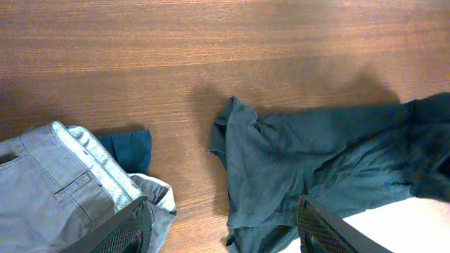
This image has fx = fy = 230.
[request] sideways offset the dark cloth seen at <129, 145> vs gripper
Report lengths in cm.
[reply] 15.6 cm to the left
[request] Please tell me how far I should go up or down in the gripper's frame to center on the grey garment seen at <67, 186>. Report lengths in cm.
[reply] 12.1 cm down
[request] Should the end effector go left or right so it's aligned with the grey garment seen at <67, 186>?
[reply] Left
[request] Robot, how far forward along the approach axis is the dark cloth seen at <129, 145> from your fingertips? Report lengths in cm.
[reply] 24.6 cm
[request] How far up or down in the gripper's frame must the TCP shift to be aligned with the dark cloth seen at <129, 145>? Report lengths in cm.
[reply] 11.6 cm down
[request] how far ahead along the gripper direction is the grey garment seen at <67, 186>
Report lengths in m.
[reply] 0.151 m
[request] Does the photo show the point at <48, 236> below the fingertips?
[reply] Yes
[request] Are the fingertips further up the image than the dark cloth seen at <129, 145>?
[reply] No
